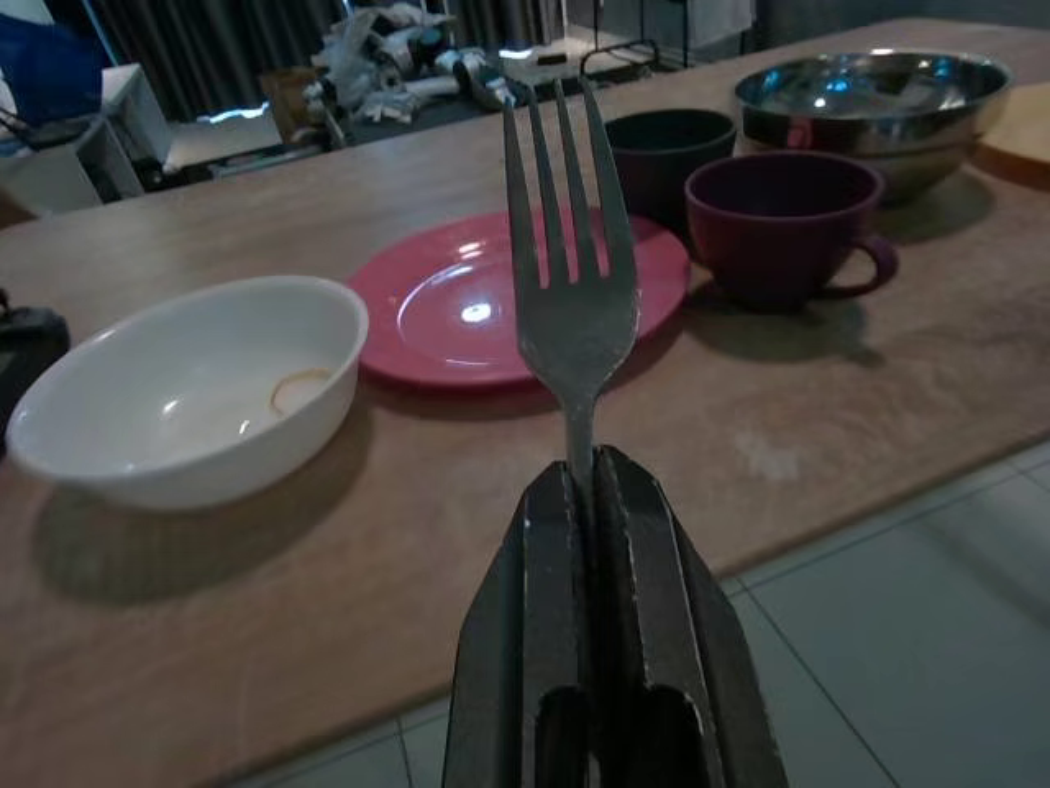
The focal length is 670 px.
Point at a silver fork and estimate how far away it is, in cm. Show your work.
Pixel: (578, 327)
Edges: (515, 303), (638, 294)
Apparent span = sqrt((638 - 515)^2 + (303 - 294)^2) = 123 px
True span: about 2.3 cm
Distance from the camera = focal length * true span / apparent span = 670 * 2.3 / 123 = 12.5 cm
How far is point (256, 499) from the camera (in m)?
0.273
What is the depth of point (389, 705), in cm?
20.1
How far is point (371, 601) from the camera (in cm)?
23.0
